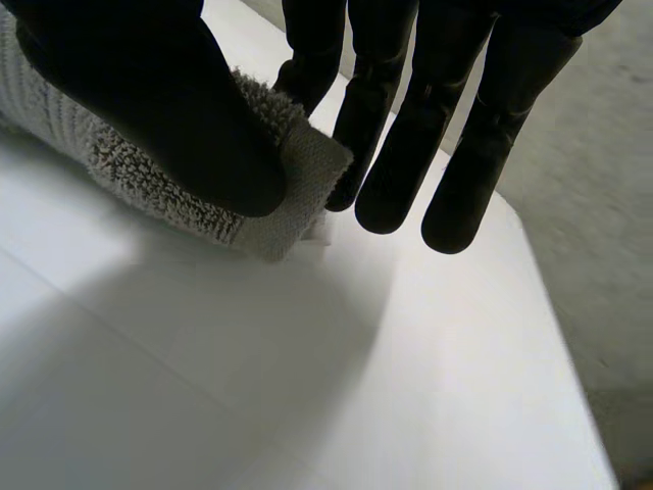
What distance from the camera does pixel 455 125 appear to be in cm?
57.0

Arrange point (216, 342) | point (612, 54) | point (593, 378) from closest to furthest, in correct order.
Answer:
point (216, 342) < point (612, 54) < point (593, 378)

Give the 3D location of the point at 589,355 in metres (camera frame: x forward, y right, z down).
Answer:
(0.665, 0.445, 0.191)

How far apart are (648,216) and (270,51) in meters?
0.554

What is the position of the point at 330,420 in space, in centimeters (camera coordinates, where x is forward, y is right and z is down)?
(15.1, 0.3, 6.7)

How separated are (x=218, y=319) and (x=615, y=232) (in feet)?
2.040

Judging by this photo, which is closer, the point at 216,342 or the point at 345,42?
the point at 216,342

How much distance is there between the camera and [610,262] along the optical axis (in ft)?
1.933

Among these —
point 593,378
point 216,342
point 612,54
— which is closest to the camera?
point 216,342

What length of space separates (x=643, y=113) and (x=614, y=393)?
469mm

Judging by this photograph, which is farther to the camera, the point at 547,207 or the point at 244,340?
the point at 547,207

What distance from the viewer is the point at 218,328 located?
0.147m

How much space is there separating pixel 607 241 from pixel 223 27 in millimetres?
596

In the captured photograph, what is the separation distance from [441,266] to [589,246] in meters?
0.443

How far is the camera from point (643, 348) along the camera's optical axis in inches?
24.84

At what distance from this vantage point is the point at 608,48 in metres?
0.482

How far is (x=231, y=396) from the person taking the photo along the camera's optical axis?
0.134m

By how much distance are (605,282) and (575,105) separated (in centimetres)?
27.3

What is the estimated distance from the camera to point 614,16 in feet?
1.536

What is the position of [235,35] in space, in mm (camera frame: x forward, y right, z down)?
(471, -103, -243)

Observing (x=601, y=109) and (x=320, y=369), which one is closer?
(x=320, y=369)

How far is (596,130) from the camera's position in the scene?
0.523 m

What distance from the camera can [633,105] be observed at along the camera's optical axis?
49.9 cm
